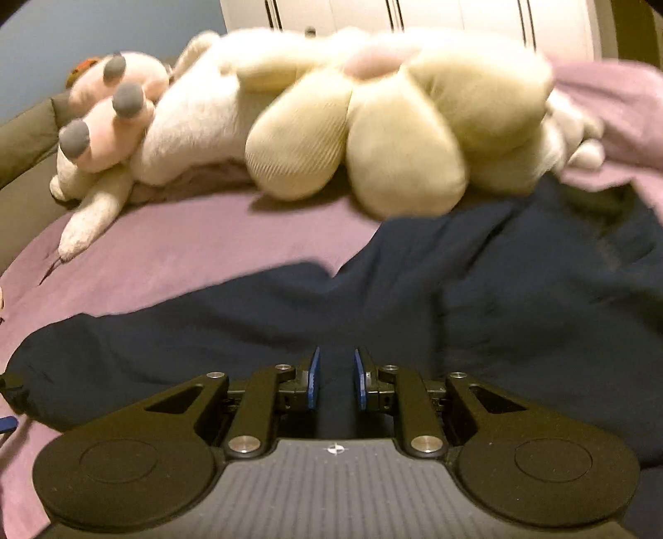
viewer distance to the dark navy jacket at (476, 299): 18.9 cm
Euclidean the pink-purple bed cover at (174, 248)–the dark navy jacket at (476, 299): 42.0 cm
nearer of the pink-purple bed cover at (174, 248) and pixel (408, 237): Pixel (408, 237)
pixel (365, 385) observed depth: 9.7 cm
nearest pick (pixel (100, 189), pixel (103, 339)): Pixel (103, 339)
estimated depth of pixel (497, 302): 18.4 cm
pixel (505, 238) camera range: 23.1 cm
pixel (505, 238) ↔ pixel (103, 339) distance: 37.5 cm
